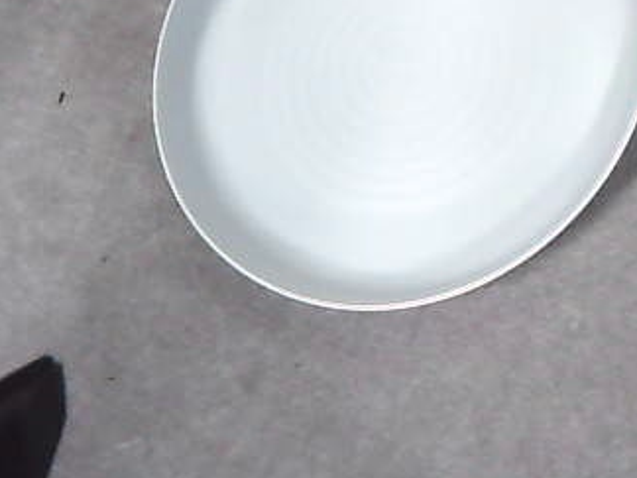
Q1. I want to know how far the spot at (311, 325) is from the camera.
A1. 0.318 m

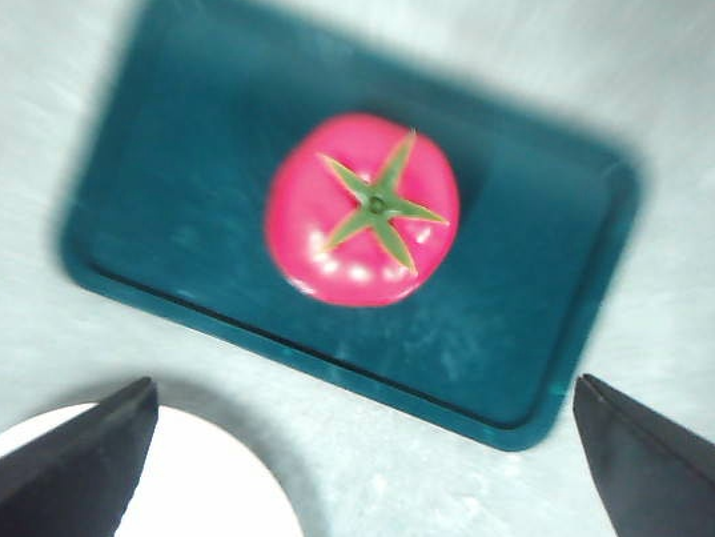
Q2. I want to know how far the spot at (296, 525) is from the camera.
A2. 0.293 m

